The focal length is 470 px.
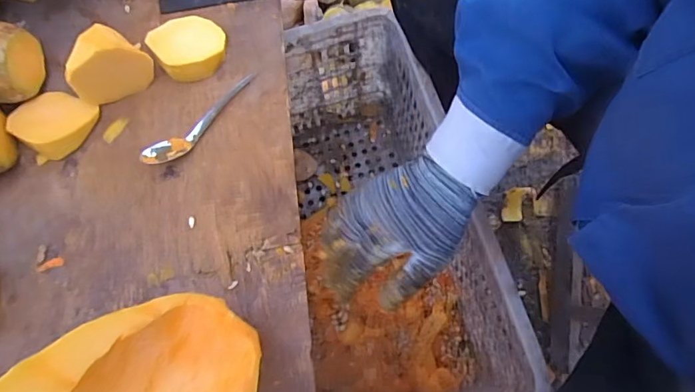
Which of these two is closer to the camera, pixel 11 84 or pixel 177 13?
pixel 11 84

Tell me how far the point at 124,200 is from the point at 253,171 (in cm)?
14.0

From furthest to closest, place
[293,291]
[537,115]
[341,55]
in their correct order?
[341,55] > [293,291] > [537,115]

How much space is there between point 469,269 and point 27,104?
21.65 inches

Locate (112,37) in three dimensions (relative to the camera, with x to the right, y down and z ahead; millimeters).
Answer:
(-244, -165, 489)

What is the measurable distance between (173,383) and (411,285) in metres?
0.198

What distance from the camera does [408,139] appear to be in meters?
0.721

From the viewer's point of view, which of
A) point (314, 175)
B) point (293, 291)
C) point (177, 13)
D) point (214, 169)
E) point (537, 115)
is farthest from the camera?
point (314, 175)

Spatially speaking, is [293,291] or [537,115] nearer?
[537,115]

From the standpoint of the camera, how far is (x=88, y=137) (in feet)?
1.708

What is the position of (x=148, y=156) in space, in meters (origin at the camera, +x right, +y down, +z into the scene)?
(-0.202, -0.040, 0.478)

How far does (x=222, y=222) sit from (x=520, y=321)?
0.320m

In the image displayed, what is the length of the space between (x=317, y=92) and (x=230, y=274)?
0.381 meters

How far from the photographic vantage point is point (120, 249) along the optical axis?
47.2cm

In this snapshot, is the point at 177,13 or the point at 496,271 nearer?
the point at 496,271

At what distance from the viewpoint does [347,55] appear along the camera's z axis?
0.679 metres

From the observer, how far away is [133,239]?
0.477 metres

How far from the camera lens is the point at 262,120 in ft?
1.663

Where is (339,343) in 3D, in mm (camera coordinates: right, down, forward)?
(-11, 196, 625)

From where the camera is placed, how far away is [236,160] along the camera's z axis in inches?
19.39

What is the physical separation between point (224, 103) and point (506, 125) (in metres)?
0.301

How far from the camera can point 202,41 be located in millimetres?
524

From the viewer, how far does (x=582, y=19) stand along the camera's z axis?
31.2cm
